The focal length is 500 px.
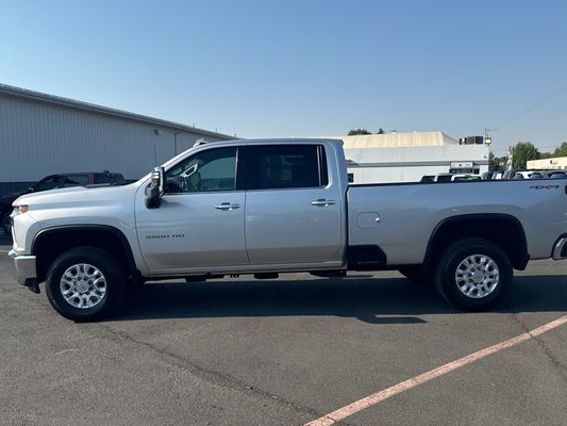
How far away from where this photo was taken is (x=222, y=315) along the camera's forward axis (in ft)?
20.1

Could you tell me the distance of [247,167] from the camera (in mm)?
6032

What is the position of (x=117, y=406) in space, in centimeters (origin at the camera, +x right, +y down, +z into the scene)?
(-128, 149, 376)

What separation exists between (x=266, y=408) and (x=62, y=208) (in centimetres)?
359

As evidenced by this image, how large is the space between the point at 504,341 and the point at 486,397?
4.77 ft

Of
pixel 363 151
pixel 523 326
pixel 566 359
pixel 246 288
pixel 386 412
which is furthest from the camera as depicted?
pixel 363 151

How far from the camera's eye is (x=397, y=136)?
6415 centimetres

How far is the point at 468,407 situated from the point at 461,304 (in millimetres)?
2575

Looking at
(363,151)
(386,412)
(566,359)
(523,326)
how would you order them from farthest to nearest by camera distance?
(363,151) > (523,326) > (566,359) > (386,412)

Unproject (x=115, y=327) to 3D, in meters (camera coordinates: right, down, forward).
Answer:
(-1.96, 1.34, 5.73)

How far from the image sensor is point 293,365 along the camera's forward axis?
177 inches

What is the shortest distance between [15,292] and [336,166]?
17.6ft

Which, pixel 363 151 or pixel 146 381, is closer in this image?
pixel 146 381

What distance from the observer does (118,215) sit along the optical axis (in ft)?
19.0

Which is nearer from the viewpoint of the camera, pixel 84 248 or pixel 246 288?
pixel 84 248

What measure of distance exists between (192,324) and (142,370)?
135 cm

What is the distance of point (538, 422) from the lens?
3.45 metres

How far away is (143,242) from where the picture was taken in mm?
5801

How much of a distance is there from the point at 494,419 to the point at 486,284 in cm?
287

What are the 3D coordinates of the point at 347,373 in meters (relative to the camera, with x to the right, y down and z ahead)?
(0.56, 1.40, 4.32)

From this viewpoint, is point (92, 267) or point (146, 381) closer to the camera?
point (146, 381)

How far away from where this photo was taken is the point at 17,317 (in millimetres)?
6173

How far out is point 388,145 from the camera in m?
62.1
